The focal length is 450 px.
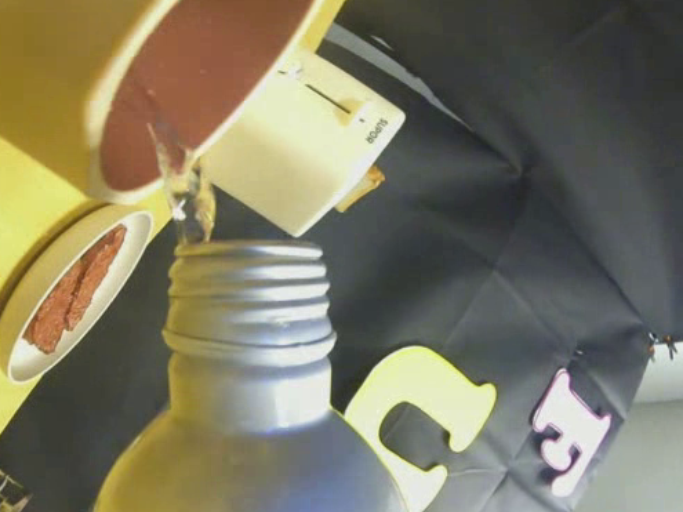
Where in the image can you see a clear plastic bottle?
(251,504)

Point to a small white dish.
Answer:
(72,290)

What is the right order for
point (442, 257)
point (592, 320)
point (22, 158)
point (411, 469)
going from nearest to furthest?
1. point (22, 158)
2. point (411, 469)
3. point (442, 257)
4. point (592, 320)

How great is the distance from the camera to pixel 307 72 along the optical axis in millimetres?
408

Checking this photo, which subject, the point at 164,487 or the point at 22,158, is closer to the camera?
the point at 164,487

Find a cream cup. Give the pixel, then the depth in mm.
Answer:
(93, 35), 48 mm

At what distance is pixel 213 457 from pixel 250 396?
0.045 ft

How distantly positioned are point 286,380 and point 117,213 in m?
0.340

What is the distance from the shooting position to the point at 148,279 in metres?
0.639

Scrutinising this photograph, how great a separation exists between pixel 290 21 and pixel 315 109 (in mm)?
290

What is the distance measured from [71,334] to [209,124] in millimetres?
409

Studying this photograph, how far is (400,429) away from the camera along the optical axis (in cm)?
78.0

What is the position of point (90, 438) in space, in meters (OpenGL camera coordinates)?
(-0.367, -0.303, -0.542)

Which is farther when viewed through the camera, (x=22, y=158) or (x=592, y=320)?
(x=592, y=320)

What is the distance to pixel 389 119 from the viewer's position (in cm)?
42.9

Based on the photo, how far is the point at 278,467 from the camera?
66 millimetres

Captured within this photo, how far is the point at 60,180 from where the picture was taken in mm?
259

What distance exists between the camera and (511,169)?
1077 millimetres

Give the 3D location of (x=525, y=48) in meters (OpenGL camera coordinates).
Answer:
(0.395, 0.500, -0.786)

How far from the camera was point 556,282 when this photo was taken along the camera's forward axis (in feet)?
3.486
